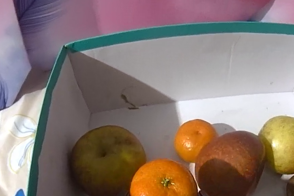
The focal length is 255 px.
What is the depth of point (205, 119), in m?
0.294
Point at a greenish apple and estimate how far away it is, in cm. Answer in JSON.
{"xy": [107, 160], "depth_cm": 20.5}
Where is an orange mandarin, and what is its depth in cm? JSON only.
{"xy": [163, 192], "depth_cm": 12.6}
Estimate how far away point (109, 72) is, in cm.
26.3
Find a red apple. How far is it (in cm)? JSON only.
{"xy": [229, 170], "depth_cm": 19.4}
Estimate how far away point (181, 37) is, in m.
0.240
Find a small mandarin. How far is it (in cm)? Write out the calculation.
Position in the image: (193, 140)
Edge pixels: (178, 155), (206, 121)
Size in pixels = sqrt((206 - 178)^2 + (155 - 121)^2) = 44 px
Actual size: about 4.3 cm
Distance = focal length * actual size / size in pixels = 255 * 4.3 / 44 = 24.9 cm
